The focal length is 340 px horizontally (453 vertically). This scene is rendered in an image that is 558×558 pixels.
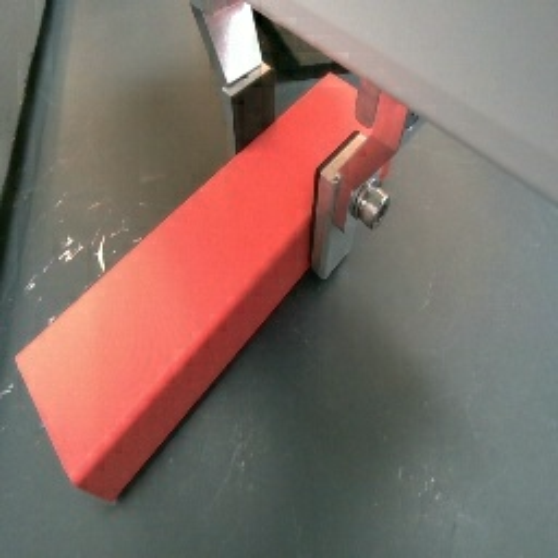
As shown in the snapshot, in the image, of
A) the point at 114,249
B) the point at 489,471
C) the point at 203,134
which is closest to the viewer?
the point at 489,471

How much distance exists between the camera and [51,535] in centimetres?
10.6

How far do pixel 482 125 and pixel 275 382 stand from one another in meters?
0.09

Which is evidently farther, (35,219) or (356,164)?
(35,219)

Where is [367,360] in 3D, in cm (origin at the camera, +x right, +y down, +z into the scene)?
(3.6, 2.3, 12.9)

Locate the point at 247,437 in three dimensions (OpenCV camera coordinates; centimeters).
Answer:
(-0.9, 4.1, 11.8)

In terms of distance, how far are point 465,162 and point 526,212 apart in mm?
33

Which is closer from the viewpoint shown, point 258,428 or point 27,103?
point 258,428

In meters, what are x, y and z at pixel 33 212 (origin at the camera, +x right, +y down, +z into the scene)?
(-0.112, -0.023, 0.158)

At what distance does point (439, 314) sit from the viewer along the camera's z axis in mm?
137

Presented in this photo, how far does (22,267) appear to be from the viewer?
0.15m

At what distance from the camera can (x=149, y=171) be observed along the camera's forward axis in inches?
6.64

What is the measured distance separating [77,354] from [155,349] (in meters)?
0.03

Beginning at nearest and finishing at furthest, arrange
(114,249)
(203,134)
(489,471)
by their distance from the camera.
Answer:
(489,471), (114,249), (203,134)

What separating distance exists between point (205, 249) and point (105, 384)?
1.90 inches

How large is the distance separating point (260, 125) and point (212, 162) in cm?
3.0

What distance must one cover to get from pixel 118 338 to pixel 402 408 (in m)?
0.10

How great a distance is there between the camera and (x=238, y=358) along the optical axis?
0.426 ft

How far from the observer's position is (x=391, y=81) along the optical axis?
2.72 inches

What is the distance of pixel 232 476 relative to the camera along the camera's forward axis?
4.46 inches

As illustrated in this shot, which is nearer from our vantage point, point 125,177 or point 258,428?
point 258,428

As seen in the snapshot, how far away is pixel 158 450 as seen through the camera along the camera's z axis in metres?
0.12

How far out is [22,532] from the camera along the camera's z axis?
10.7cm
